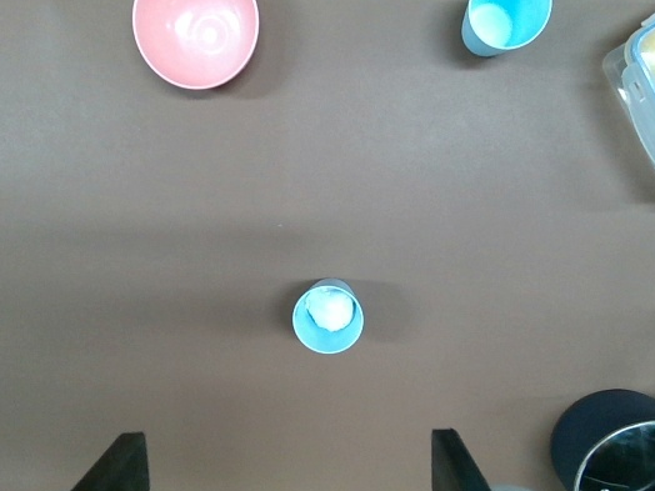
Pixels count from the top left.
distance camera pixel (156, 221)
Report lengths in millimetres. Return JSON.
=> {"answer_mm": 601}
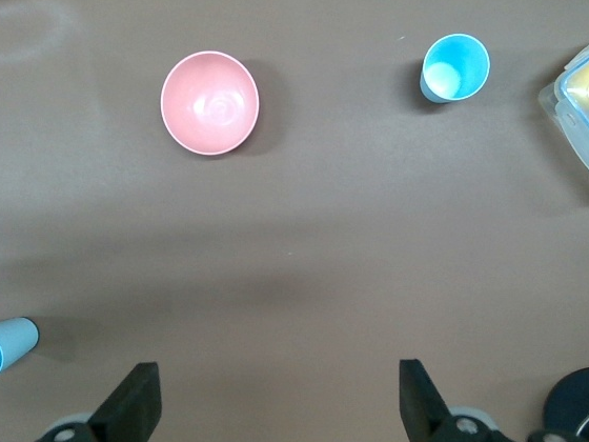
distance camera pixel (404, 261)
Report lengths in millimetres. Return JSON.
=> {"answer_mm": 584}
